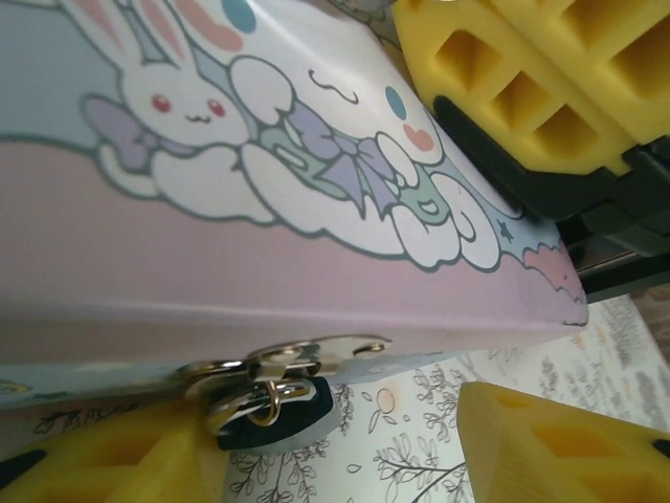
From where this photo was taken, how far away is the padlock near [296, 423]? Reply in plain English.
Maybe 0.079m.
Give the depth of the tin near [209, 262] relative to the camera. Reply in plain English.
Depth: 0.040m.
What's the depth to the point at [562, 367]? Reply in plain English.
The point at [562, 367] sits about 0.263m away.
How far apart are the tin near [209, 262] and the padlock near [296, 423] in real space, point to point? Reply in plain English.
That's roughly 0.052m.
